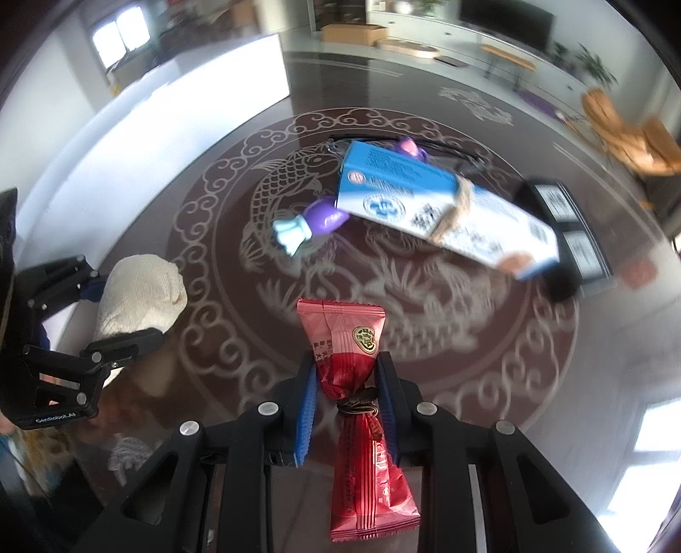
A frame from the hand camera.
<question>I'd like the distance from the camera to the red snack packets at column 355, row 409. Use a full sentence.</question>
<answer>The scene depth at the red snack packets at column 355, row 409 is 11.0 centimetres.</answer>
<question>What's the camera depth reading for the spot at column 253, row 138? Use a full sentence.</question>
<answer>The distance between the lens and the spot at column 253, row 138 is 25.5 centimetres.</answer>
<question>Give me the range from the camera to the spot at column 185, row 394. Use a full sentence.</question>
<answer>The estimated depth of the spot at column 185, row 394 from the camera is 15.1 centimetres.</answer>
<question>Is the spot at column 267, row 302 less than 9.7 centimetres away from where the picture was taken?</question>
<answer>No</answer>
